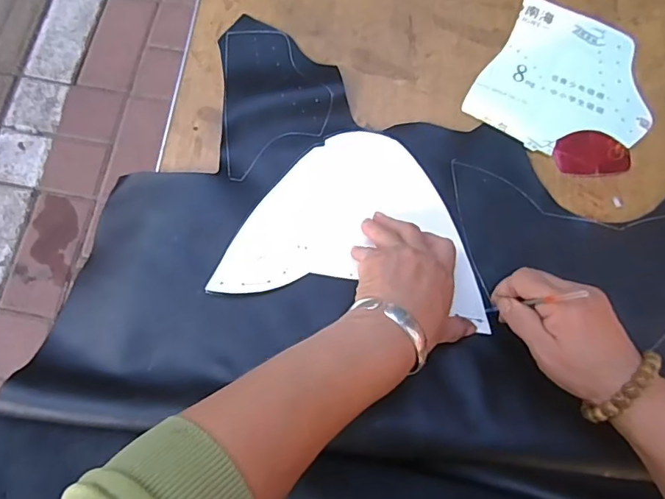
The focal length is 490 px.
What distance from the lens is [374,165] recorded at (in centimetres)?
45.7

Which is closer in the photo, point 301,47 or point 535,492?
point 535,492

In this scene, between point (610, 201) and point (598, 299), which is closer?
point (598, 299)

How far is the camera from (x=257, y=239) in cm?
43.7

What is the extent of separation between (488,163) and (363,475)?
0.29m

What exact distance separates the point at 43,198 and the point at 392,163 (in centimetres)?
88.0

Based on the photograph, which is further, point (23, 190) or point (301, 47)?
point (23, 190)

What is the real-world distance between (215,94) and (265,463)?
1.174 ft

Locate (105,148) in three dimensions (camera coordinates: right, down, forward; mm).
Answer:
(-504, -225, 1055)

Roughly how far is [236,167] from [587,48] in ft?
1.19

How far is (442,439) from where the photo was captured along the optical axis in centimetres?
38.7

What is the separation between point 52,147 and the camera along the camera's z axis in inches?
41.34

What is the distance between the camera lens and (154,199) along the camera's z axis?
446 millimetres

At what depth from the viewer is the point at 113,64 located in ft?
3.64

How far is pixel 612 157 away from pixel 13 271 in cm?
105.1

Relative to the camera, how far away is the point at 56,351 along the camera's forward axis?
1.351 ft

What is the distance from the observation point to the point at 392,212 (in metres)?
0.45

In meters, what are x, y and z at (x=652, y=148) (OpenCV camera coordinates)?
(0.296, -0.094, 0.480)

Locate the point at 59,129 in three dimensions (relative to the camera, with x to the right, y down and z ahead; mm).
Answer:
(-614, -270, 1063)

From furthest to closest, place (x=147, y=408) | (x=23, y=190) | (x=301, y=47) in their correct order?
1. (x=23, y=190)
2. (x=301, y=47)
3. (x=147, y=408)

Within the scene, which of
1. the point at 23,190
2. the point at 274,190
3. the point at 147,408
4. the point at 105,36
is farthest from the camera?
the point at 105,36

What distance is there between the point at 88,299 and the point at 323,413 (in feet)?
0.91

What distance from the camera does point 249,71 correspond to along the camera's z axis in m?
0.48
